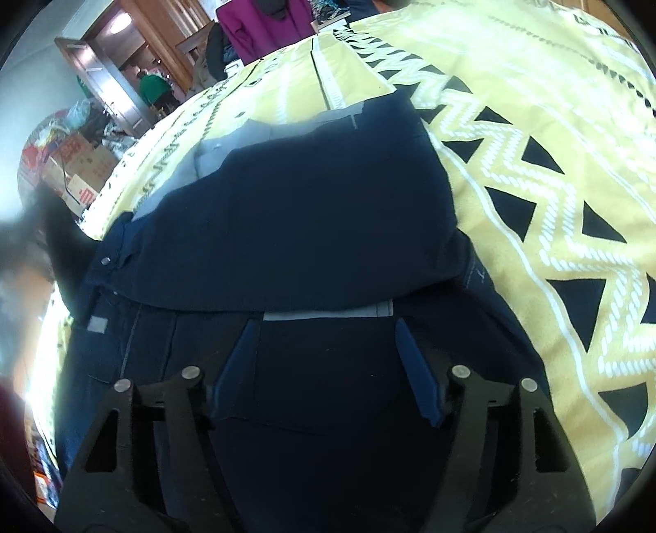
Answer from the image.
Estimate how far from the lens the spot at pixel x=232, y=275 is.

Approximately 17.4 cm.

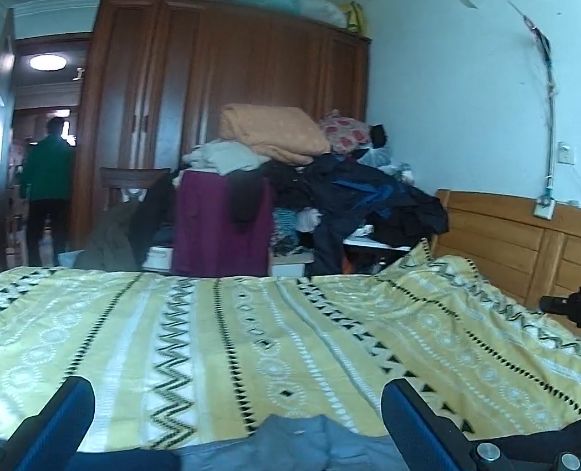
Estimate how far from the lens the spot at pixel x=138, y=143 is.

Approximately 188.8 cm.

